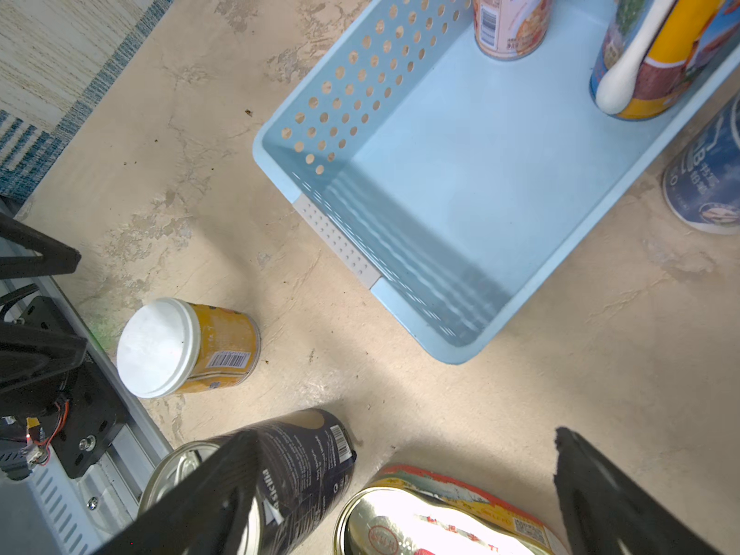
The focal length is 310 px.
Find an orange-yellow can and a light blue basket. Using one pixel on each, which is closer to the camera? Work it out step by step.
Orange-yellow can: pixel (187, 348), depth ≈ 22.0 cm
Light blue basket: pixel (453, 163), depth ≈ 27.9 cm
Depths: 22.0 < 27.9
Closer: orange-yellow can
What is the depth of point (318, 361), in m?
0.271
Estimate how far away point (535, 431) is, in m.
0.219
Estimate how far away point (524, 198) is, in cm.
25.6
